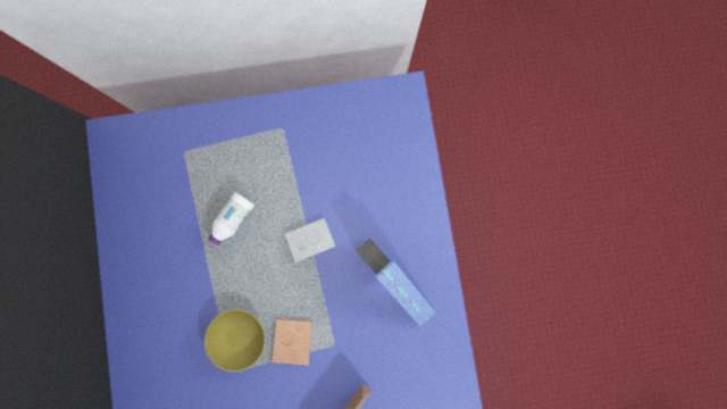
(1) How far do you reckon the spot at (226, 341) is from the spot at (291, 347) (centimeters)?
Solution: 15.7
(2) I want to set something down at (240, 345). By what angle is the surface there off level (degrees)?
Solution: 1
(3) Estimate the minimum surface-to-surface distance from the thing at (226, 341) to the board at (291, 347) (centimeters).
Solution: 2.6
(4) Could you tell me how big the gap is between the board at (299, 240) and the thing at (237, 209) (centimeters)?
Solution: 9.9
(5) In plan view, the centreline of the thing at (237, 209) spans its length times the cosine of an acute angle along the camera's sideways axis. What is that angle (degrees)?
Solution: 56
